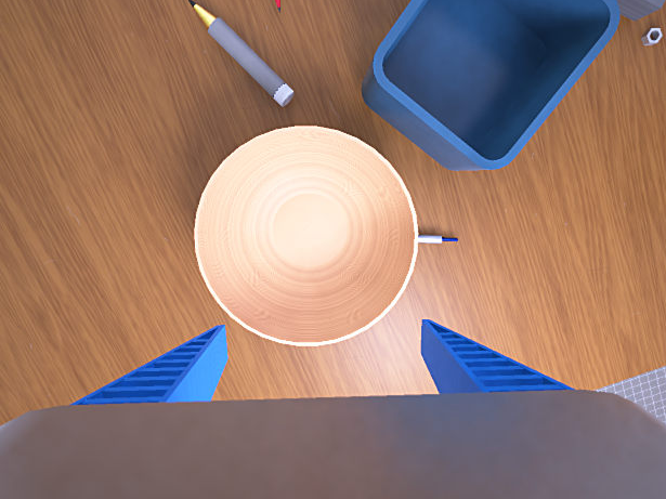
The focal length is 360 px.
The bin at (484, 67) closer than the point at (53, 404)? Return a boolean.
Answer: True
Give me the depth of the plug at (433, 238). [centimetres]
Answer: Estimated at 37.3 centimetres.
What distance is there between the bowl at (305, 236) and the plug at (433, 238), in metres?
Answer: Looks like 0.130 metres.
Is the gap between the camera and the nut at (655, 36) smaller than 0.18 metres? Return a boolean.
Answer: False
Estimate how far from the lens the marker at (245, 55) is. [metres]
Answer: It's 0.326 metres away.
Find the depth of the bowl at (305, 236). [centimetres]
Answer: Maybe 37.4 centimetres.
